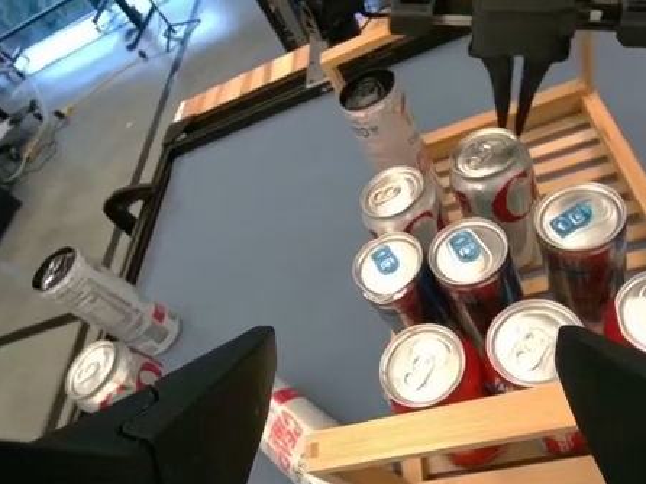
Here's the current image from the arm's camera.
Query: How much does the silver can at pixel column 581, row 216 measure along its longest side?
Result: Taking its longest dimension, the silver can at pixel column 581, row 216 measures about 9.2 cm.
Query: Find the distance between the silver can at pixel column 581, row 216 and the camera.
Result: The silver can at pixel column 581, row 216 appears at a camera distance of 28.6 cm.
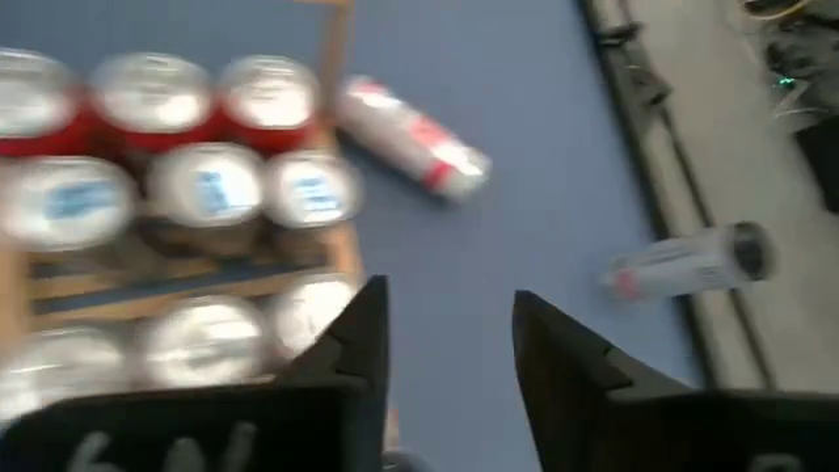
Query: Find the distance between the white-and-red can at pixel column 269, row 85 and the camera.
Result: The white-and-red can at pixel column 269, row 85 appears at a camera distance of 28.3 cm.
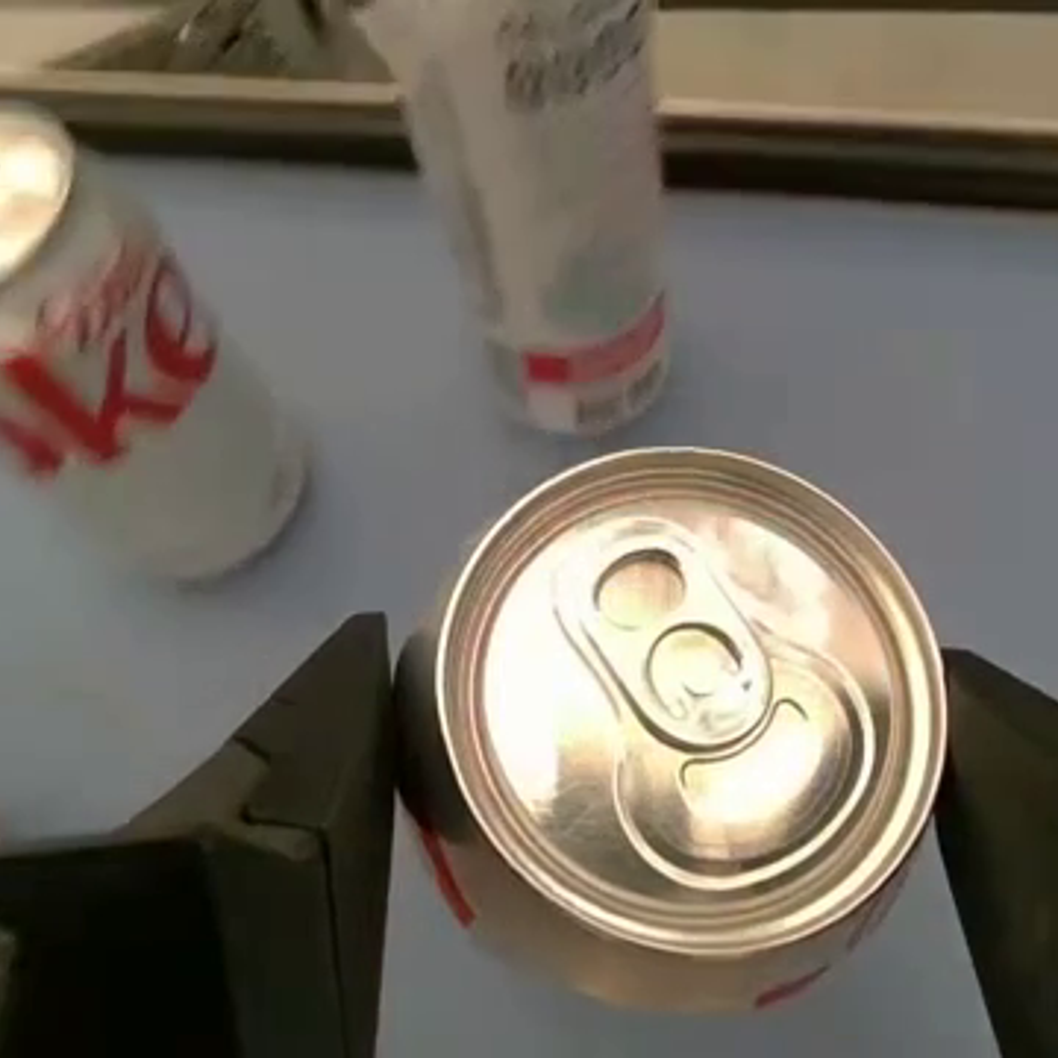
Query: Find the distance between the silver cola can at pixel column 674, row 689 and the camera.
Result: The silver cola can at pixel column 674, row 689 appears at a camera distance of 9.4 cm.
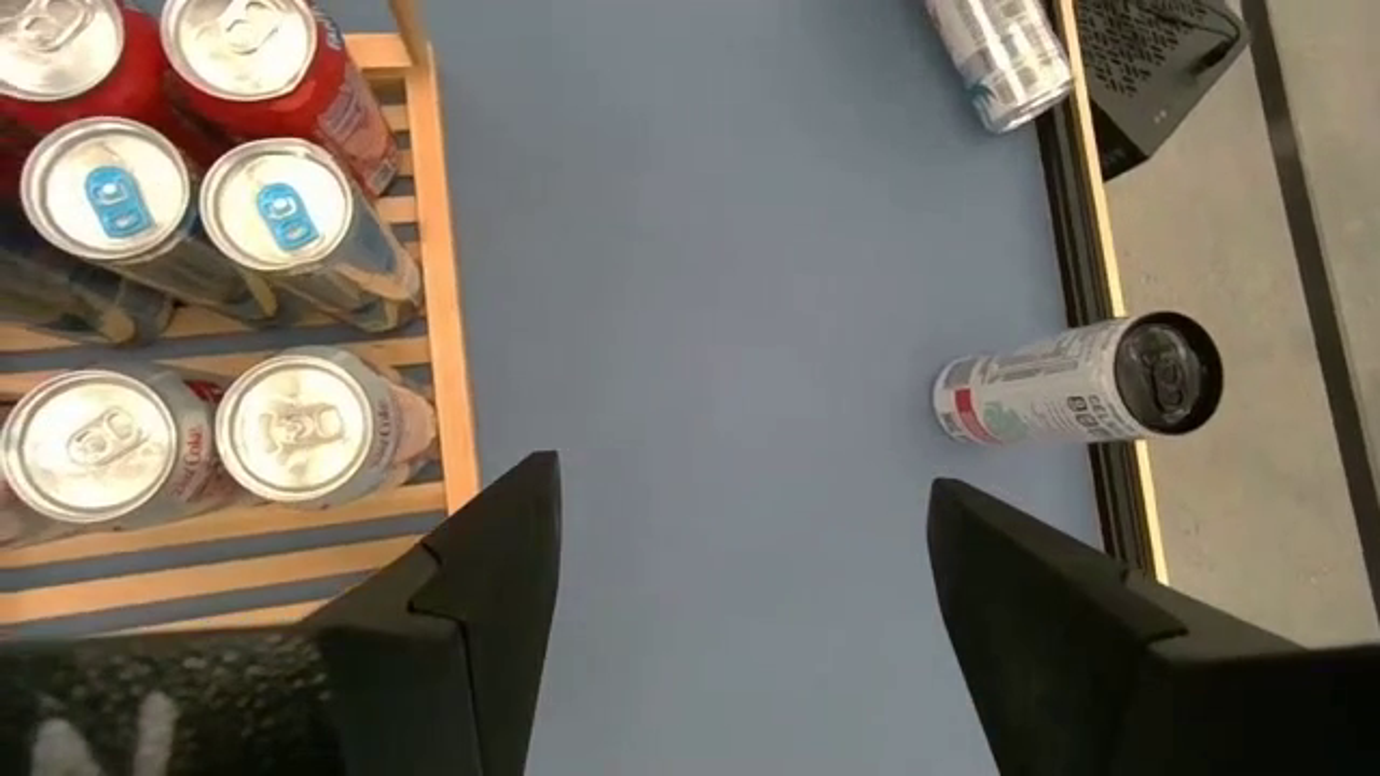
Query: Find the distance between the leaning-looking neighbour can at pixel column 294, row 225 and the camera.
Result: The leaning-looking neighbour can at pixel column 294, row 225 appears at a camera distance of 26.0 cm.
